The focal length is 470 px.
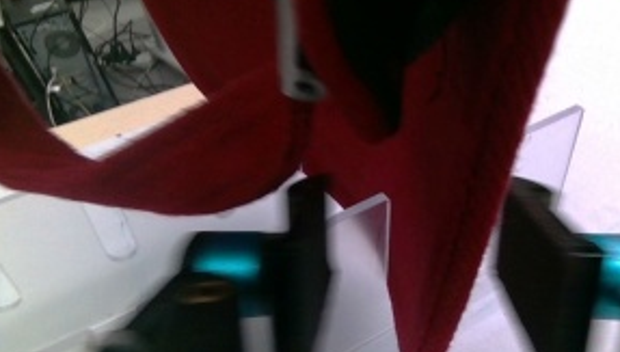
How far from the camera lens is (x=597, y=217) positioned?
19.3 cm

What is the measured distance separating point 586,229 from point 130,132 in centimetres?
27.2

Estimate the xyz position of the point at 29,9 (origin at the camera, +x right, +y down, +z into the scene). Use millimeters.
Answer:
(-782, -467, 1440)

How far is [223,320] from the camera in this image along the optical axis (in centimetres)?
6.4

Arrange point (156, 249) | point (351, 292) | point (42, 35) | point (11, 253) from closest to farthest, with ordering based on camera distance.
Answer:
point (351, 292)
point (11, 253)
point (156, 249)
point (42, 35)

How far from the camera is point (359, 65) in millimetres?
65

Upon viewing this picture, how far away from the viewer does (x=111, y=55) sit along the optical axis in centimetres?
187.9

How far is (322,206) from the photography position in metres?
0.096

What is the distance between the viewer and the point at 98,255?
7.53 inches

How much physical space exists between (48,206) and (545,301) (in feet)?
0.515

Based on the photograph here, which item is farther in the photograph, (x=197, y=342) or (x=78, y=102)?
(x=78, y=102)

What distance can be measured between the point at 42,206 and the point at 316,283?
121 mm

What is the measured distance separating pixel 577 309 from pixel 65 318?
19.4 centimetres

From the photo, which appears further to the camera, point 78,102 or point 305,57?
point 78,102

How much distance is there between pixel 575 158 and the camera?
0.223 m

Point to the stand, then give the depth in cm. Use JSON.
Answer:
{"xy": [549, 145], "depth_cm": 15.1}

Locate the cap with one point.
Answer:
[430, 150]

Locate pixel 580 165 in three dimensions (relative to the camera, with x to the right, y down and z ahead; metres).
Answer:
(0.135, -0.006, 0.219)

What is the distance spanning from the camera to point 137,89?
1.670m
